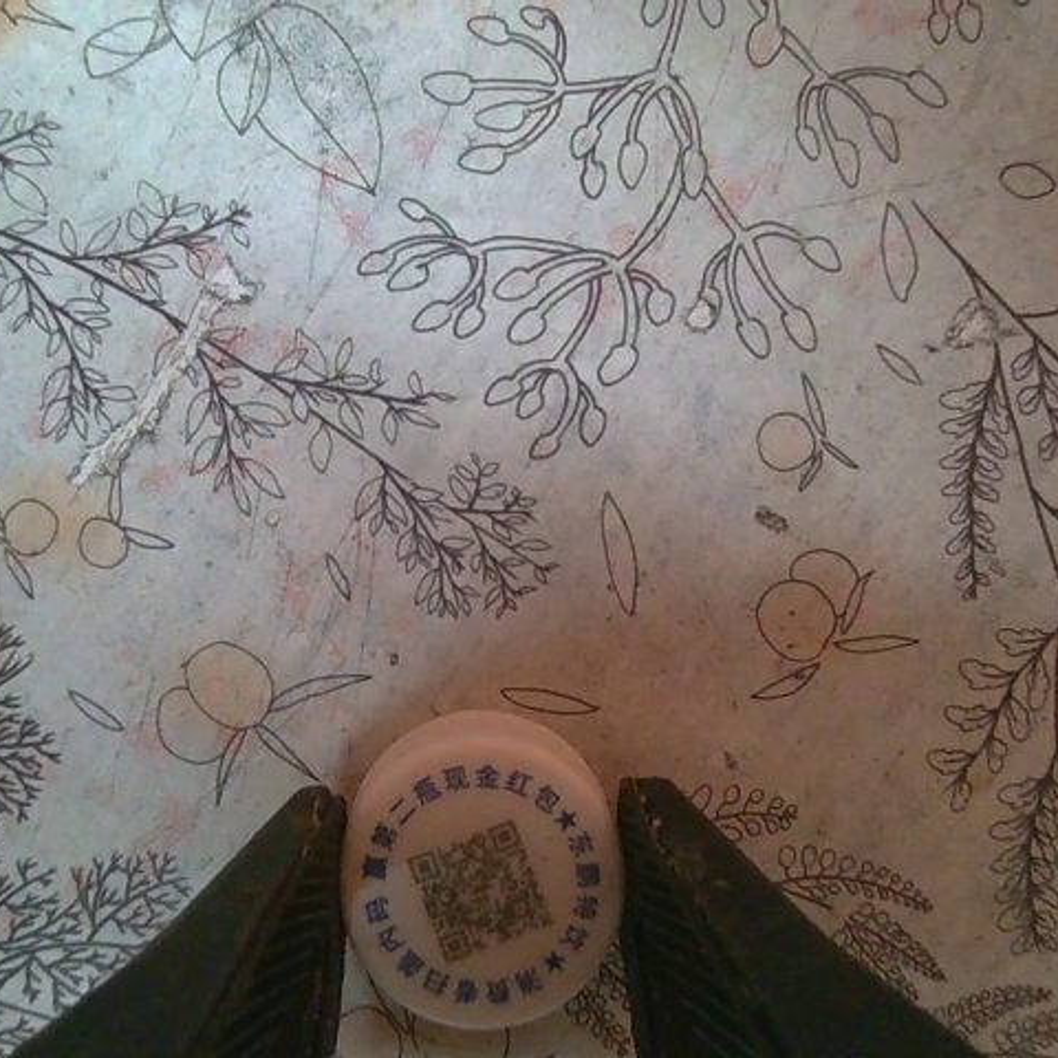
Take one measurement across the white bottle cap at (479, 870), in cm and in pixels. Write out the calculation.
Physical size ~ 2.8 cm
Opposite edges: (344, 870), (620, 870)
Apparent size = 620 - 344 = 276 px
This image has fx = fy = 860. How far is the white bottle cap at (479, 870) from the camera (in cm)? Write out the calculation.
Depth = focal length * physical size / apparent size = 860 * 2.8 / 276 = 8.7 cm
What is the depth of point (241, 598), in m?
0.10
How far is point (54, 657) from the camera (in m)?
0.10
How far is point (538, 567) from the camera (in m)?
0.10
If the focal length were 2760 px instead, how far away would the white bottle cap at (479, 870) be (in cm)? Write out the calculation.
Depth = focal length * physical size / apparent size = 2760 * 2.8 / 276 = 28.0 cm
